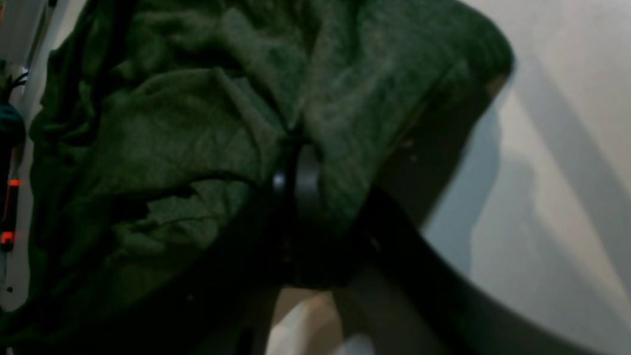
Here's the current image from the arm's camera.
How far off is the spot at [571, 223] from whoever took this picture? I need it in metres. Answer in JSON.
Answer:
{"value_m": 0.09}
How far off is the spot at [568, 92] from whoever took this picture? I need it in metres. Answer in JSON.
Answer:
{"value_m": 0.10}
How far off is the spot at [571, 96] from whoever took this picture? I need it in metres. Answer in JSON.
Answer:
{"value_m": 0.09}
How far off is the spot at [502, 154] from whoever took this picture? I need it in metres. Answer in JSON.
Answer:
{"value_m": 0.11}
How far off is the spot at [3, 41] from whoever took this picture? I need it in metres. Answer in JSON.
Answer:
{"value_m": 0.59}
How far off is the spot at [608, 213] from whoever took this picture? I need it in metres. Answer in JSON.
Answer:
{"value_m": 0.09}
